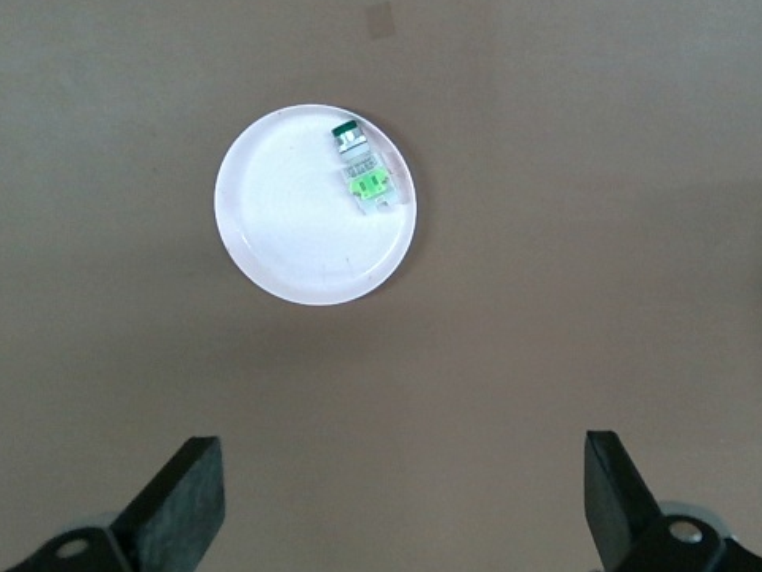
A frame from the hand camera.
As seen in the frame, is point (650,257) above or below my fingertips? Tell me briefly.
In the frame, point (650,257) is above the fingertips.
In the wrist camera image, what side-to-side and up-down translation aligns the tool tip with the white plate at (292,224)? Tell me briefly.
0.136 m to the left and 0.017 m up should do it.
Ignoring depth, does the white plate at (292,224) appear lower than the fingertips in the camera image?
No.
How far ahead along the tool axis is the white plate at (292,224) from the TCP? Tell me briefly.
Roughly 0.415 m ahead of the tips.
